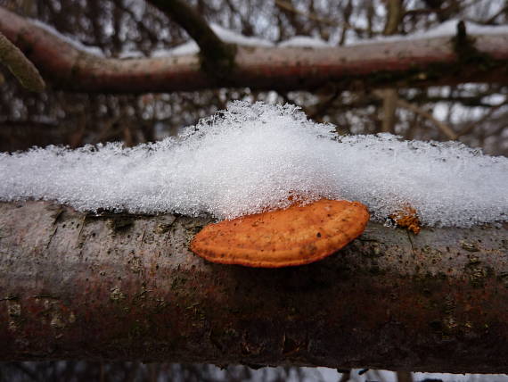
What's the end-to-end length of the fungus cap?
About 0.053 m, I think.
